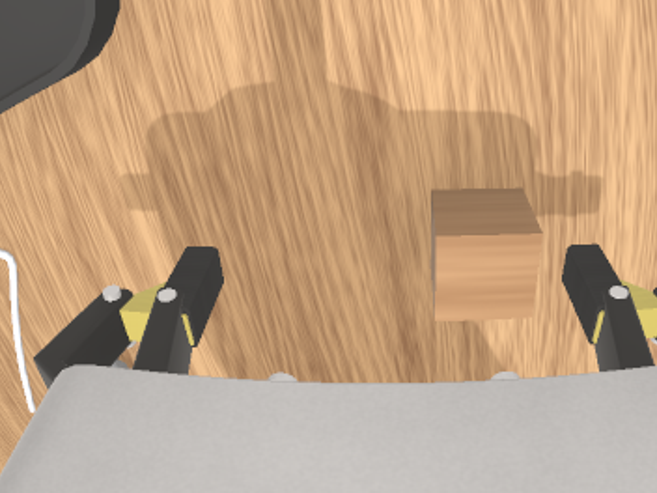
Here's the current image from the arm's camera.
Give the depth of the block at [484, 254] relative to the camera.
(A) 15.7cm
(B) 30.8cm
(A) 15.7cm

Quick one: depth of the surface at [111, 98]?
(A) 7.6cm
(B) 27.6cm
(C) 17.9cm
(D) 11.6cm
(C) 17.9cm

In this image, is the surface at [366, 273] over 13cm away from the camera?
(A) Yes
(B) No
(A) Yes

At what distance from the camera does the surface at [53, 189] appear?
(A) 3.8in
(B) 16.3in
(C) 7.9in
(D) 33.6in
(C) 7.9in

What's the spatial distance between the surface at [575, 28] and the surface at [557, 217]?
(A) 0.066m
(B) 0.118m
(A) 0.066m

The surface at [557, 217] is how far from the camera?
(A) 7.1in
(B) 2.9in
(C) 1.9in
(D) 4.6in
(A) 7.1in

